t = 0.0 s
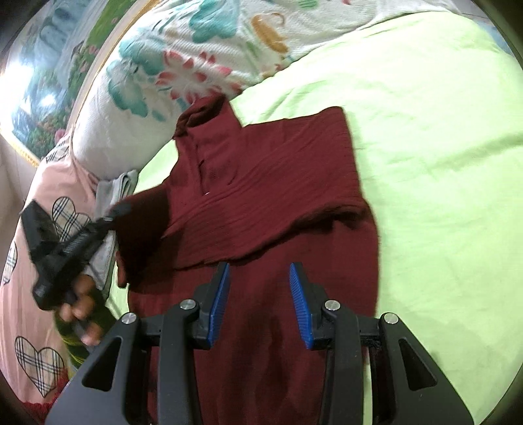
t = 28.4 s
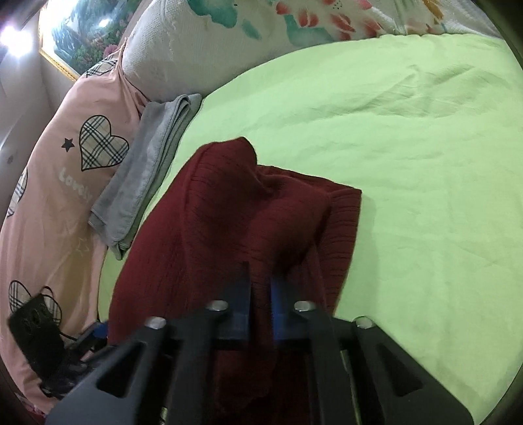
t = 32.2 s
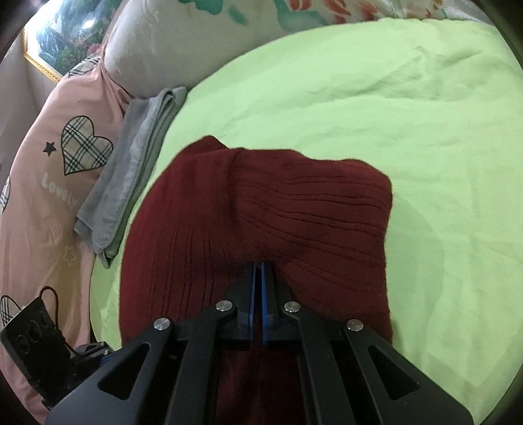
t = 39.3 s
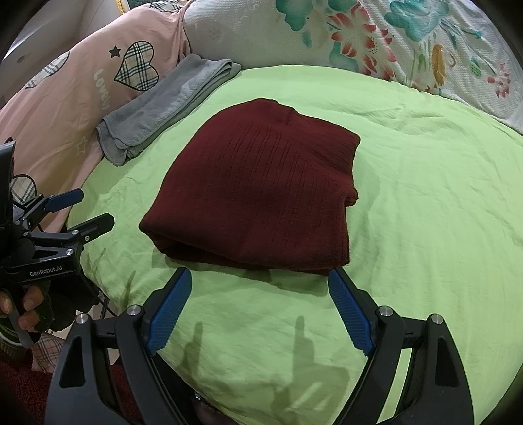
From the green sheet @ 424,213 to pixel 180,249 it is 0.304 m.
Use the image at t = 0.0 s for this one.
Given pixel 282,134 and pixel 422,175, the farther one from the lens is pixel 282,134.
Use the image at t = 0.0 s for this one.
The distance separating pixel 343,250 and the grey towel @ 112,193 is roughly 0.778 m.
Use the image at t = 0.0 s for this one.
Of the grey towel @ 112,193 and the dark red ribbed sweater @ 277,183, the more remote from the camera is the grey towel.
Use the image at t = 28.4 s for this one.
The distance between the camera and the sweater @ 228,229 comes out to 0.136 m.
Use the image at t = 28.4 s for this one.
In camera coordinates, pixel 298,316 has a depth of 0.074 m.
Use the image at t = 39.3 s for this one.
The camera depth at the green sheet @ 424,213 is 0.188 m.
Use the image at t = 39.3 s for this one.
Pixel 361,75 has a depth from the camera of 0.390 m.
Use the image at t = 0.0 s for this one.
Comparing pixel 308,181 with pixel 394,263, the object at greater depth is pixel 308,181.
